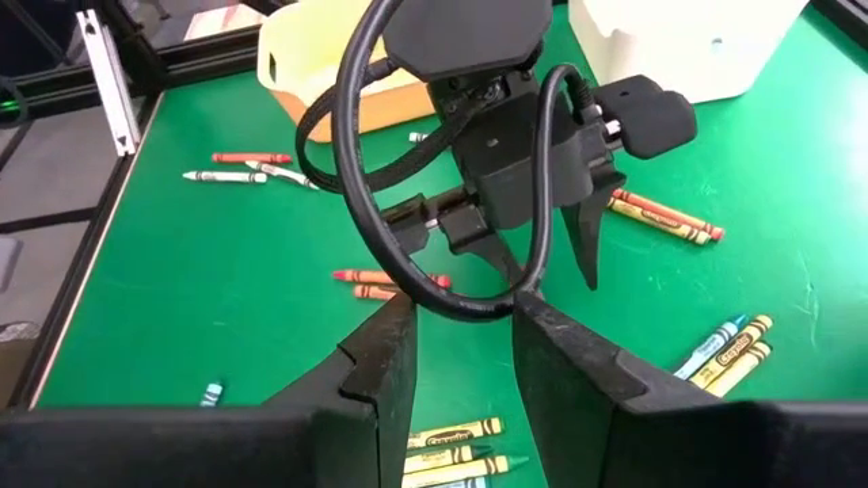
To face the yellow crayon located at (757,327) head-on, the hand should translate 0.186 meters to the right and 0.086 meters down.
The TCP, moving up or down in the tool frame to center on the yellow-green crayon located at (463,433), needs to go 0.142 meters down.
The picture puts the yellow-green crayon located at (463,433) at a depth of 0.259 meters.
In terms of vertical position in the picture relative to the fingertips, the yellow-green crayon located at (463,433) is further down.
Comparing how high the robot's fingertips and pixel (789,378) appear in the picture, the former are higher.
